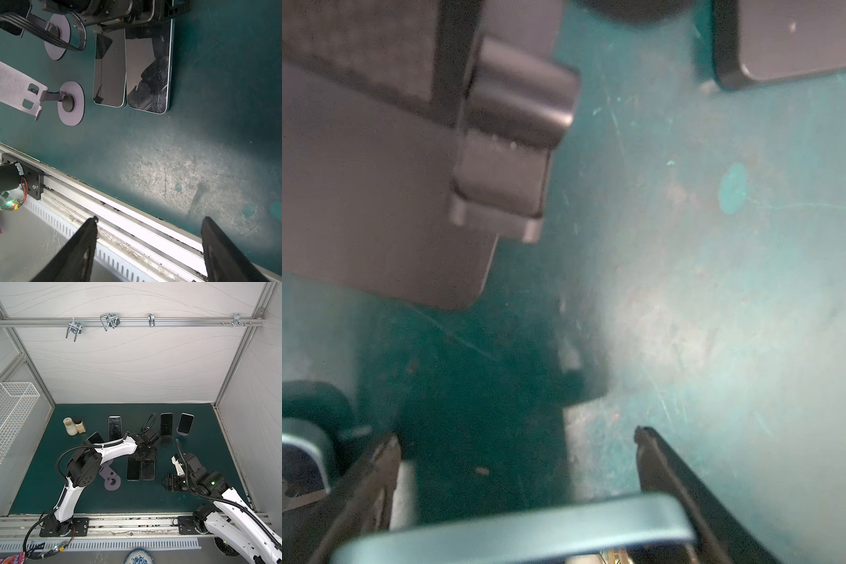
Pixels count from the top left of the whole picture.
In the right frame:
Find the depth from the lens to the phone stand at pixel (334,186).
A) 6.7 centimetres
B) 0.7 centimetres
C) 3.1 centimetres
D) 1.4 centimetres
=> A)
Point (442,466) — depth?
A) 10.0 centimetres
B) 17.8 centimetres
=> A)
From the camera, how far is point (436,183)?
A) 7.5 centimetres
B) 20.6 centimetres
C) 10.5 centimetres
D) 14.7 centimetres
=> A)
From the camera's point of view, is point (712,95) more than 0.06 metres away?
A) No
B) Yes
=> B)
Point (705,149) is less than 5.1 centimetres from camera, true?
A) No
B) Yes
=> A)
